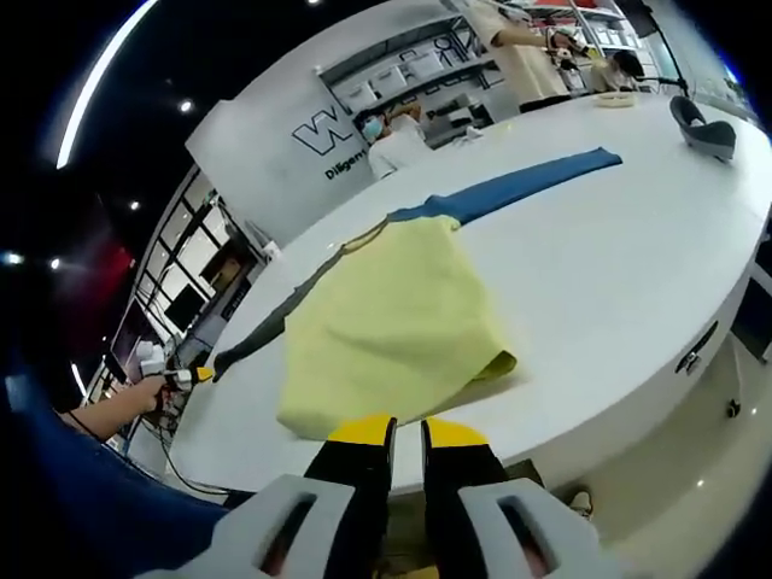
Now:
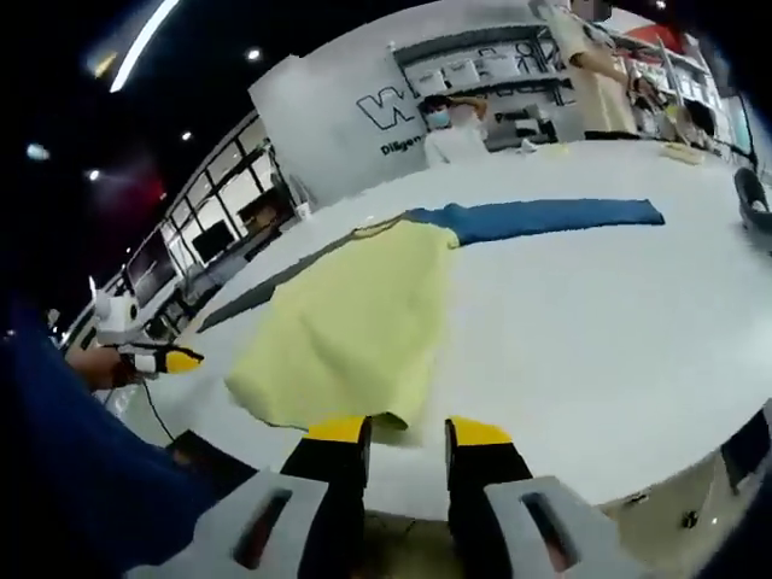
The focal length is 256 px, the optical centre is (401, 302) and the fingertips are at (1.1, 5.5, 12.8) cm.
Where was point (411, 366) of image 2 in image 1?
[487, 320]
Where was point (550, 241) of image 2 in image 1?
[539, 200]
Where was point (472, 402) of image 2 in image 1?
[543, 340]
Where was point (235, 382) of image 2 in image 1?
[287, 417]
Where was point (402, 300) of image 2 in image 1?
[434, 282]
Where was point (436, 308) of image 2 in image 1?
[472, 277]
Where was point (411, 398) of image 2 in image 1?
[504, 342]
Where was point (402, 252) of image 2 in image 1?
[408, 246]
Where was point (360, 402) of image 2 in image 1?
[454, 369]
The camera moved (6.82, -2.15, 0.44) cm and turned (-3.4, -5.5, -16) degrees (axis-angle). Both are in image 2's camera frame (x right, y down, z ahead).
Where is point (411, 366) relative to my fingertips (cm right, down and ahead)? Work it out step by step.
In image 1: (487, 320)
Lens distortion: small
Without the rotation = (487, 320) rotated by (3.4, 5.5, 16) degrees = (508, 333)
Shift in x = 508 - 411 = 97 px
Pixels from centre = 508 - 401 = 107 px
Depth = (focal length * move right - pixels from centre * move ahead) / shift = (256 * 6.82 - 107 * 0.44) / 97 = (1745.92 - 47.08) / 97 = 1698.84 / 97 = 17.5 cm
Right of the camera = (x - centre x) * depth / focal length = (411 - 401) * 17.5 / 256 = 0.7 cm
Down from the camera = (y - centre y) * depth / focal length = (366 - 302) * 17.5 / 256 = 4.4 cm
Offset = (right, down, depth) - fingertips = (0.7, 4.4, 17.5) - (1.1, 5.5, 12.8) = (-0.4, -1.1, 4.7) cm
Is that point where the fingertips would close? no
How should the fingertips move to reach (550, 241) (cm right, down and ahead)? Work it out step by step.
In image 1: (539, 200)
Lens distortion: too large to triangulate
Depth by eye ~ 25.4 cm
Right of the camera ~ 17.1 cm
Down from the camera ~ -7.0 cm
Offset = (right, down, depth) - fingertips = (17.1, -7.0, 25.4) - (1.1, 5.5, 12.8) = (16.0, -12.5, 12.6) cm
Is that point where the fingertips would close? no
